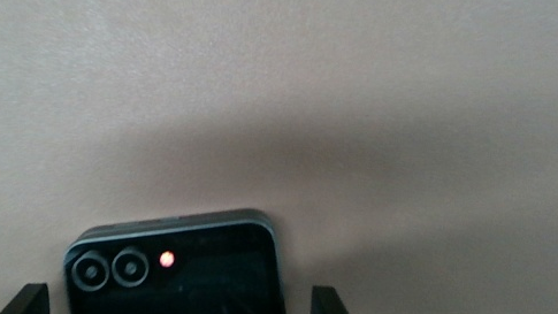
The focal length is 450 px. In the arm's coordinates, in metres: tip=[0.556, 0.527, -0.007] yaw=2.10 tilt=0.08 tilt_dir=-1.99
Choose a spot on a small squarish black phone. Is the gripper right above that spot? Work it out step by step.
Small squarish black phone: pixel (176, 312)
Going straight down, the gripper lands at: (184, 297)
Offset right in the image ≈ -0.001 m
Offset up in the image ≈ 0.002 m
Image right, in the arm's axes = (cos(yaw), sin(yaw)) = (cos(2.10), sin(2.10)) = (-0.505, 0.863)
Image up, in the arm's axes = (-sin(yaw), cos(yaw)) = (-0.863, -0.505)
Move = offset right × image right + offset up × image up = -0.001 × (-0.505, 0.863) + 0.002 × (-0.863, -0.505) = (-0.001, -0.002) m
Target = tip + move = (0.556, 0.527) + (-0.001, -0.002) = (0.555, 0.525) m
Length of the move = √((-0.001)² + (-0.002)²) = 0.002 m
Lined up (within 0.02 m)? 0.002 < 0.02, so yes
